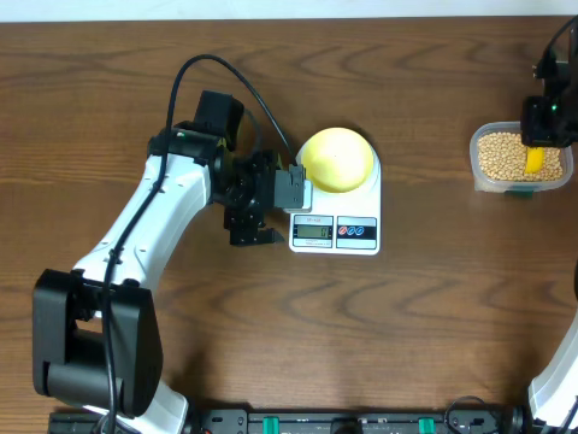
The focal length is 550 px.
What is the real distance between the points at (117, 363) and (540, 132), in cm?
63.8
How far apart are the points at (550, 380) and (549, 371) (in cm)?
1.2
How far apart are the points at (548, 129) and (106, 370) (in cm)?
65.4
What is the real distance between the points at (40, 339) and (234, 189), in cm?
31.7
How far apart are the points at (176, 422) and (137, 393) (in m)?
0.228
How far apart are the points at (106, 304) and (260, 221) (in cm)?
29.7
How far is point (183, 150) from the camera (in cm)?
59.2
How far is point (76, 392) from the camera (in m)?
0.463
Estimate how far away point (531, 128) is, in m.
0.782
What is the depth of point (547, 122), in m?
0.770
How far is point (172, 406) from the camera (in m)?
0.657
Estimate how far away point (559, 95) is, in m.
0.743
